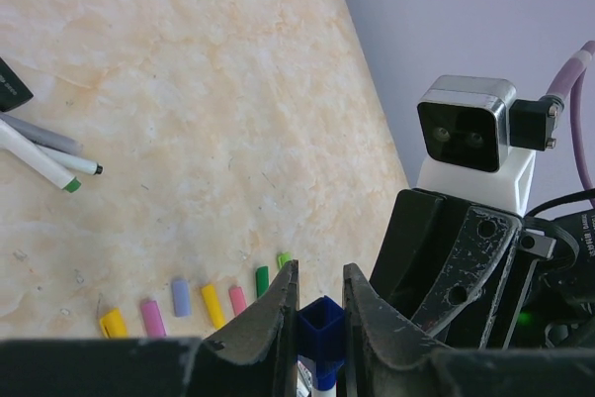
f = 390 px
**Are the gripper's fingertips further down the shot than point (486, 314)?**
no

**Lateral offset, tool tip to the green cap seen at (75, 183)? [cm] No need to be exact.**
18 to the left

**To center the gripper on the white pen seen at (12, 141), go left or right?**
left

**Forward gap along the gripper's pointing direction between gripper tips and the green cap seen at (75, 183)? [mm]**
113

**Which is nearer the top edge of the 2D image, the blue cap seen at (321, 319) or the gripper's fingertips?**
the gripper's fingertips

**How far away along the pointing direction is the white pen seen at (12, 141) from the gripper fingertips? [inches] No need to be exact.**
5

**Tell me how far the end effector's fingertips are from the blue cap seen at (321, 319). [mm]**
23

